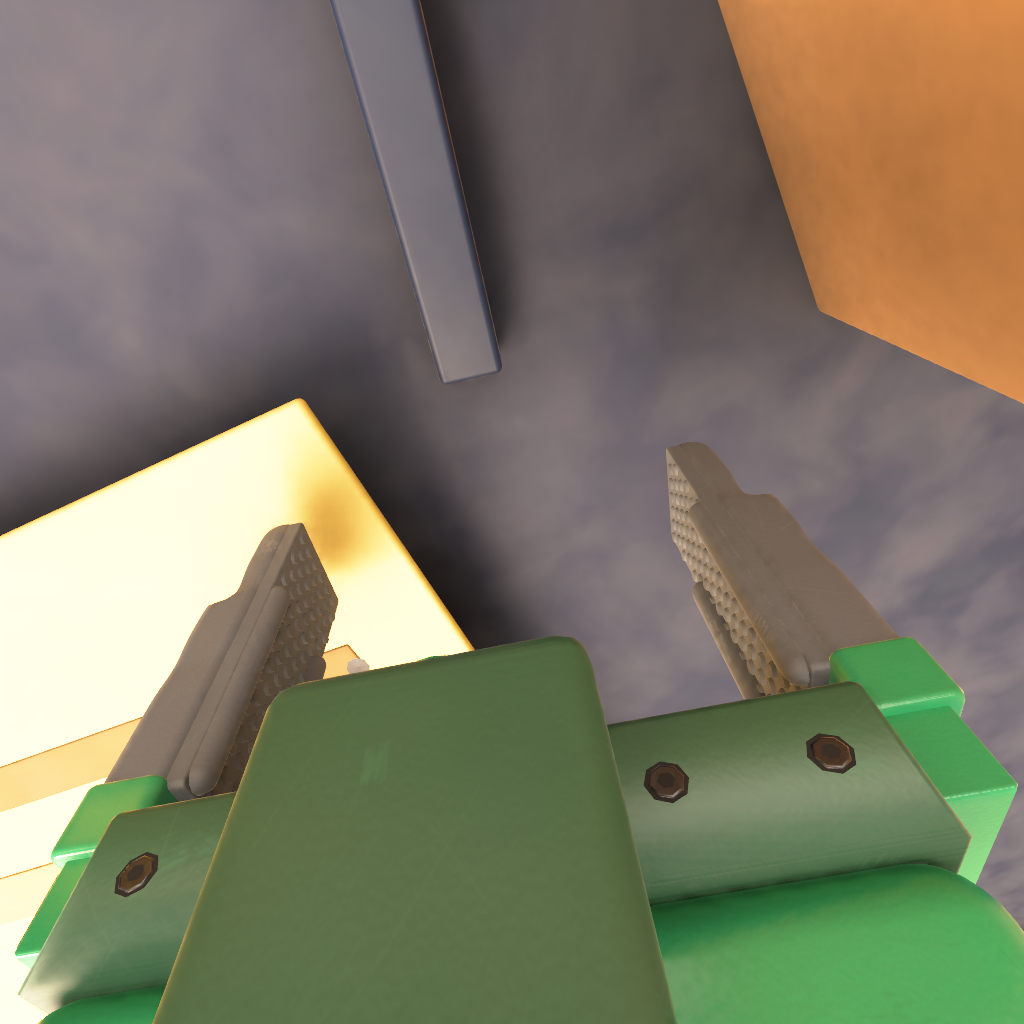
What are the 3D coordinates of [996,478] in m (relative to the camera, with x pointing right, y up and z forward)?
(0.177, 0.012, 0.214)

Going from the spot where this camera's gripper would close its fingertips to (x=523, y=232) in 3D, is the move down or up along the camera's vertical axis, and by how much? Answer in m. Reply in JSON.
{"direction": "up", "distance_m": 0.081}

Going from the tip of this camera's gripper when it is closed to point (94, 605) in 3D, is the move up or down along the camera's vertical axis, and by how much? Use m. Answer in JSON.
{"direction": "down", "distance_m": 0.024}

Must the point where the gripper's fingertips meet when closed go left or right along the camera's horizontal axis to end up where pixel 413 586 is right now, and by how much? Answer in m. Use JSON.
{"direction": "left", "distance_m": 0.025}

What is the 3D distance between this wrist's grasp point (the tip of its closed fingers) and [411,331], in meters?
0.06

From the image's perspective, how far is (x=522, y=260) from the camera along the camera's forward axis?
164 millimetres

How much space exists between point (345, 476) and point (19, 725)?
0.17 meters

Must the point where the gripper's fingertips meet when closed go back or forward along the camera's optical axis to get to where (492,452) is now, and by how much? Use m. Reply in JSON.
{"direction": "forward", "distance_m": 0.037}

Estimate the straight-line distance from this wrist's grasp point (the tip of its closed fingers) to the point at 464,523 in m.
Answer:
0.05

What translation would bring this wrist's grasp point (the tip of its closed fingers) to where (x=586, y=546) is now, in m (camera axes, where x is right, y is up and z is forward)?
(0.033, -0.008, 0.059)

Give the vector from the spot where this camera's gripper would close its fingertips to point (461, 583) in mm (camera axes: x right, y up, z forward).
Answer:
(-14, -23, 64)

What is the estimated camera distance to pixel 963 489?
21.6 centimetres

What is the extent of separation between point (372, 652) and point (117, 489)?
0.287ft

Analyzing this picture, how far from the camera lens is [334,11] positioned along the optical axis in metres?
0.12

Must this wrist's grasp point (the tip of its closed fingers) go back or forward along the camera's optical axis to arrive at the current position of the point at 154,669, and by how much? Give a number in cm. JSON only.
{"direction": "forward", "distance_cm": 3.8}

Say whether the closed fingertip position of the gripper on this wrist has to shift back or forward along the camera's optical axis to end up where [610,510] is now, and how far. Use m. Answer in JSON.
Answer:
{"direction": "forward", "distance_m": 0.052}

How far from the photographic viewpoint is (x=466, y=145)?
14.9 centimetres

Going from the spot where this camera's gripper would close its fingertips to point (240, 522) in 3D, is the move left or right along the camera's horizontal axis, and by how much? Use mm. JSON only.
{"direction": "left", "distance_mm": 71}

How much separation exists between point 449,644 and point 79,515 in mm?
112

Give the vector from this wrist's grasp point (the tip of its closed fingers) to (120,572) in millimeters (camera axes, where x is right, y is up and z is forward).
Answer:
(-110, -13, 15)
